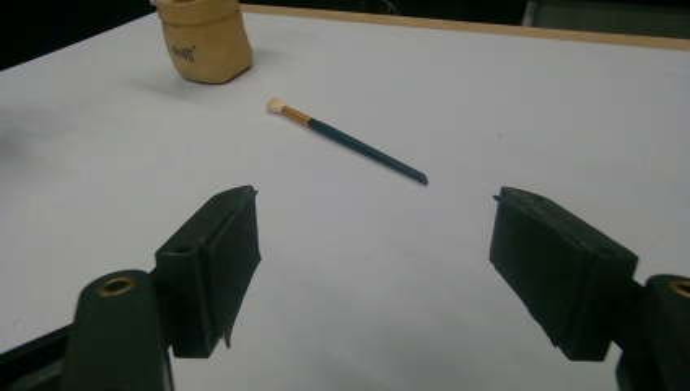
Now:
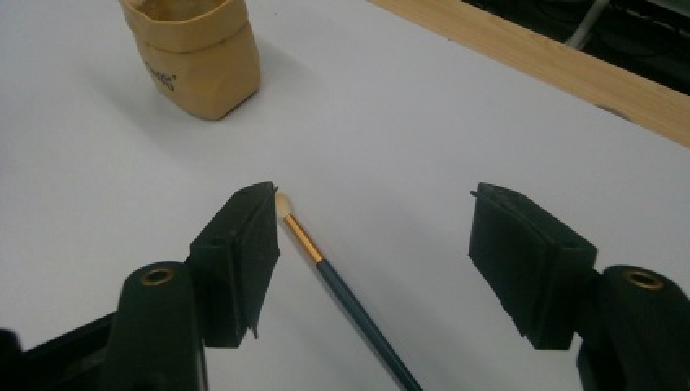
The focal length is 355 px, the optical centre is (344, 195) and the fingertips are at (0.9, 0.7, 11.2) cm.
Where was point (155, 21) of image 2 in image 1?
[181, 2]
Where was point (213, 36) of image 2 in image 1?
[220, 12]
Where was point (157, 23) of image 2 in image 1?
[182, 2]
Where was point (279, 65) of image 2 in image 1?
[265, 54]
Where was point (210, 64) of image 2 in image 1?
[218, 34]
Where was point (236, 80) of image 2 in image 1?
[236, 51]
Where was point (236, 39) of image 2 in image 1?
[234, 19]
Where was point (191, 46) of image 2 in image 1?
[205, 19]
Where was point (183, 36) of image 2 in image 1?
[199, 10]
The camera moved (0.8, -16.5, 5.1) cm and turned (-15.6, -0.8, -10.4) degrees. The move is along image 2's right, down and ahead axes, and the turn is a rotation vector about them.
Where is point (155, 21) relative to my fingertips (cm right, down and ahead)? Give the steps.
In image 1: (181, 2)
Lens distortion: small
With the camera's turn undone = (181, 2) rotated by (15.6, 0.8, 10.4) degrees = (205, -183)
Shift in y = -183 - 21 = -204 px
Pixels from centre = -183 - 195 = -378 px
Depth = (focal length * move down - pixels from centre * move ahead) / shift = (355 * (-16.5) - (-378) * 5.1) / (-204) = (-5857.5 - (-1927.8)) / (-204) = -3929.7 / (-204) = 19.3 cm
Right of the camera = (x - centre x) * depth / focal length = (155 - 344) * 19.3 / 355 = -10.3 cm
Down from the camera = (y - centre y) * depth / focal length = (21 - 195) * 19.3 / 355 = -9.5 cm
From the fingertips = (right, down, depth) - fingertips = (-10.3, -9.5, 19.3) - (0.9, 0.7, 11.2) = (-11.2, -10.2, 8.1) cm
If I closed now, would that point be between the fingertips? no
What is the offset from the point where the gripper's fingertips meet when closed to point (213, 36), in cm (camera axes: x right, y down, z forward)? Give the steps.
In image 1: (220, 12)
Lens distortion: small
With the camera's turn undone = (220, 12) rotated by (15.6, 0.8, 10.4) degrees = (251, -158)
Shift in y = -158 - 36 = -194 px
Pixels from centre = -158 - 195 = -353 px
Depth = (focal length * move down - pixels from centre * move ahead) / shift = (355 * (-16.5) - (-353) * 5.1) / (-194) = (-5857.5 - (-1800.3)) / (-194) = -4057.2 / (-194) = 20.9 cm
Right of the camera = (x - centre x) * depth / focal length = (213 - 344) * 20.9 / 355 = -7.7 cm
Down from the camera = (y - centre y) * depth / focal length = (36 - 195) * 20.9 / 355 = -9.4 cm
From the fingertips = (right, down, depth) - fingertips = (-7.7, -9.4, 20.9) - (0.9, 0.7, 11.2) = (-8.6, -10.1, 9.7) cm
If I closed now, would that point be between the fingertips? no
